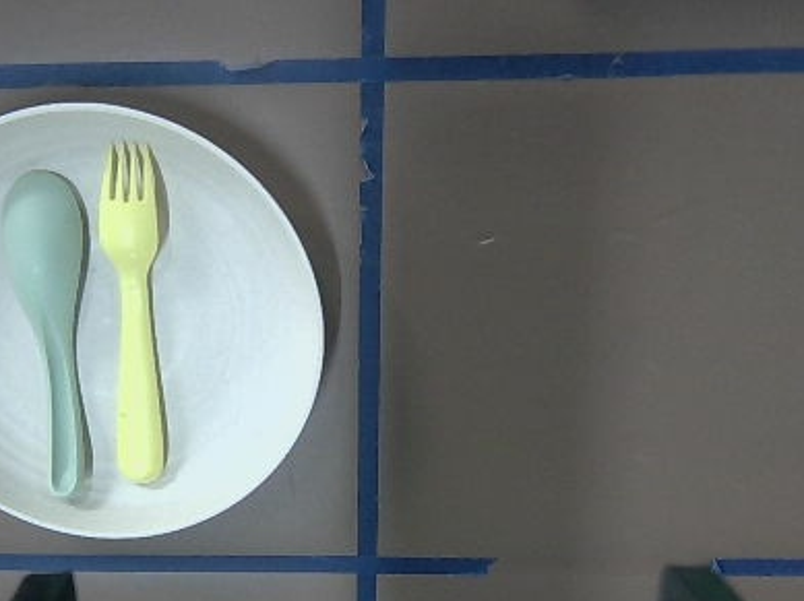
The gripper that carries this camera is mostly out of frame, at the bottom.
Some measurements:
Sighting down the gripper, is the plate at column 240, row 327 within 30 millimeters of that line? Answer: Nope
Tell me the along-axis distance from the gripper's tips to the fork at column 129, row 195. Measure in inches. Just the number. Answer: 10.6
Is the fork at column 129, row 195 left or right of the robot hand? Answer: left
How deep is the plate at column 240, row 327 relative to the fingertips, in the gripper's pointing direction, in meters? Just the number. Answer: 0.286
